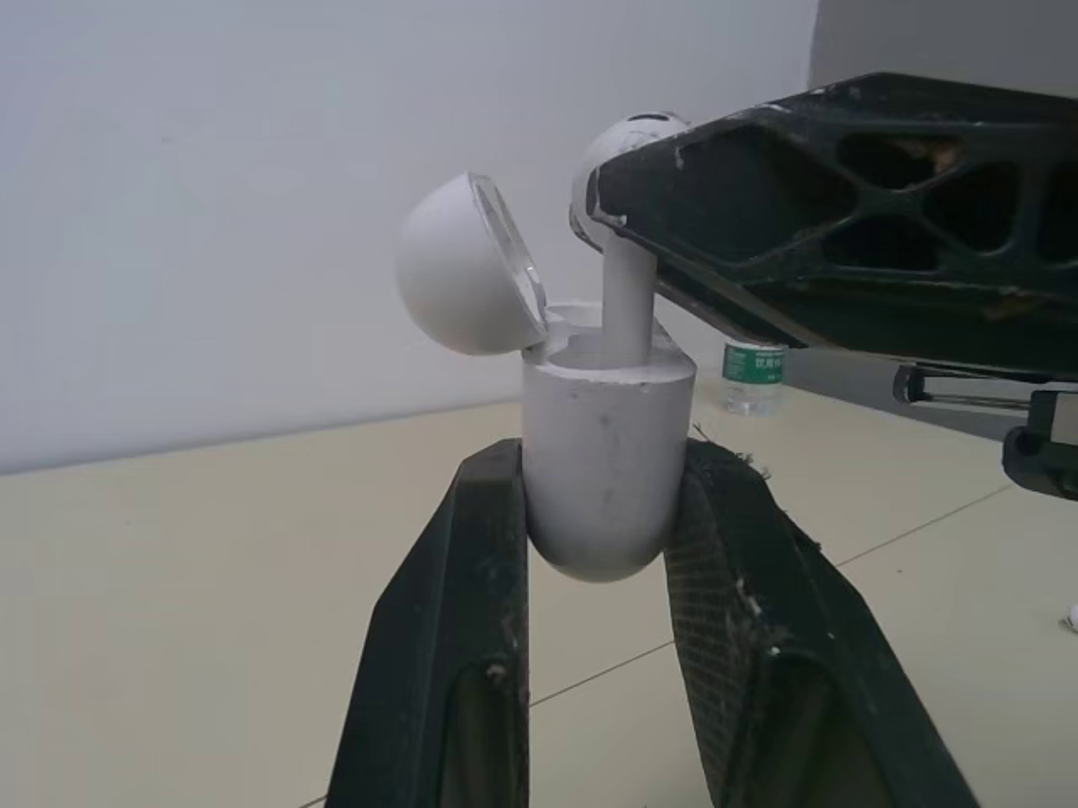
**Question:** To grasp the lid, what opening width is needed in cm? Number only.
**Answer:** 1.6

